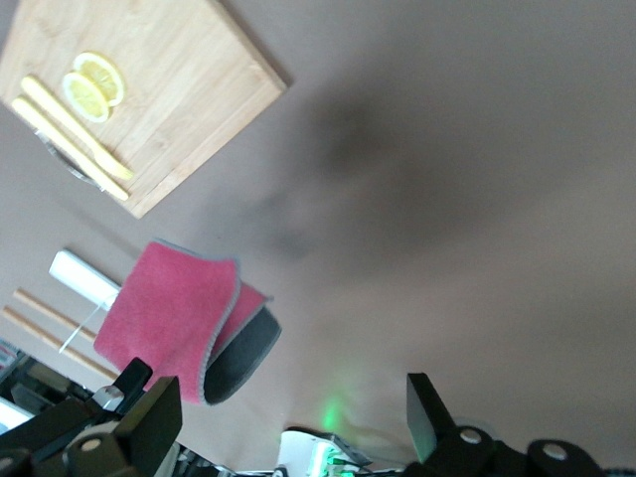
Operator: Suppose you stand behind the camera facing the same way. Which shoulder, right or left, is the pink-crimson cloth at [182, 305] closer to?
Robot: left
Operator: After the wrist spins the camera 360 degrees about its viewing axis, where does the pink-crimson cloth at [182, 305] appear, right or left?
Robot: left
